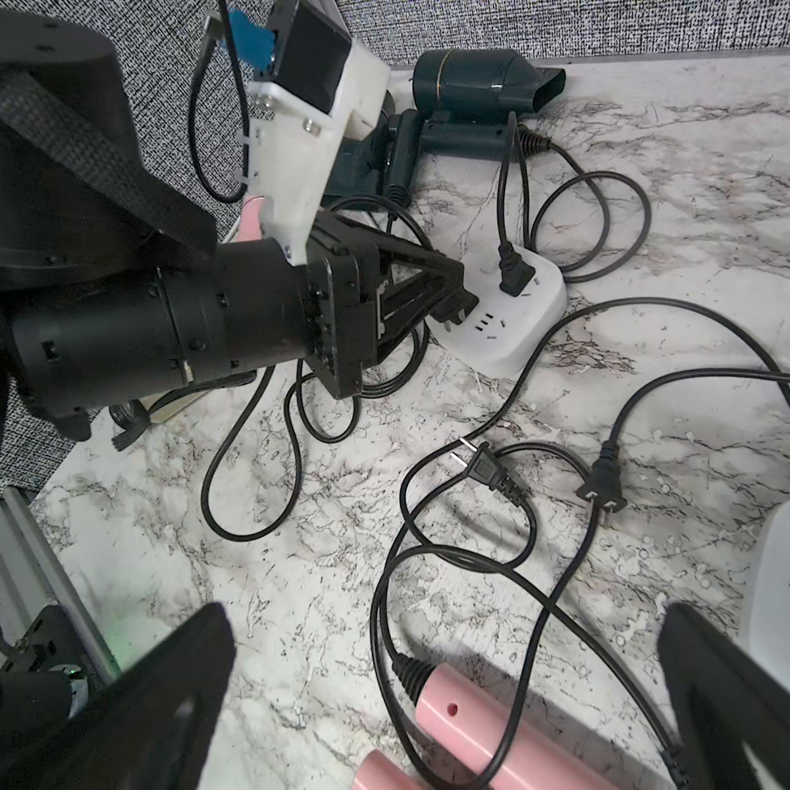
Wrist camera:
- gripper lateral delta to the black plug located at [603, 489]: Right by 95 mm
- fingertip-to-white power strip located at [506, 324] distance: 272 mm
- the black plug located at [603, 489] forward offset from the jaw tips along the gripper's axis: 158 mm
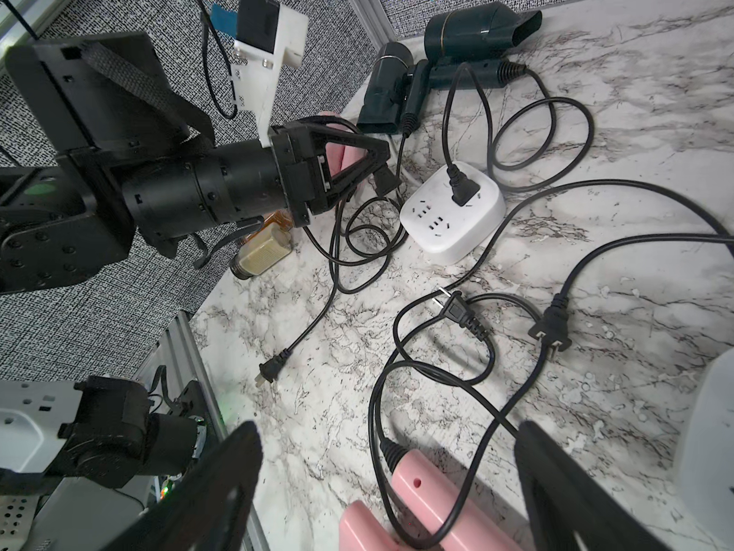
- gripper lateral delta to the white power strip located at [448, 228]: Right by 59 mm
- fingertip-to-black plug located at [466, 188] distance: 269 mm
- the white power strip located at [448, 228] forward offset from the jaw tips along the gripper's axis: 244 mm
